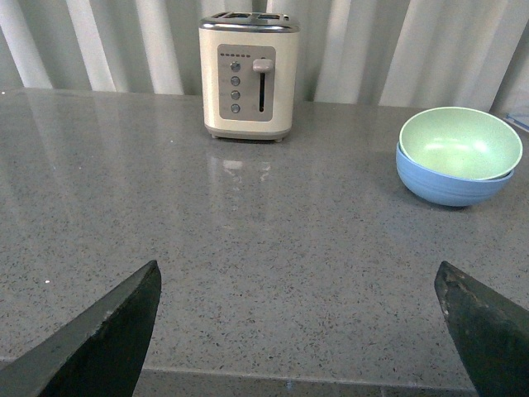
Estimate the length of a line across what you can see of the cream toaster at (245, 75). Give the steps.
True span ≈ 14.0 cm
Edge pixels: (202, 73), (294, 78)
Apparent span = √((294 - 202)² + (78 - 73)²) = 92 px
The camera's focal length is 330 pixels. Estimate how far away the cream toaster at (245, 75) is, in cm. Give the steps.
Distance from the camera = focal length × true span / apparent span = 330 × 14.0 / 92 = 50.2 cm
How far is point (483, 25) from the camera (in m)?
0.692
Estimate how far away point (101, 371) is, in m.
0.070
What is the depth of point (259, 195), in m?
0.419
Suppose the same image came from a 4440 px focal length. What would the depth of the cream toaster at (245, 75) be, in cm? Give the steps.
Distance from the camera = focal length × true span / apparent span = 4440 × 14.0 / 92 = 675.7 cm
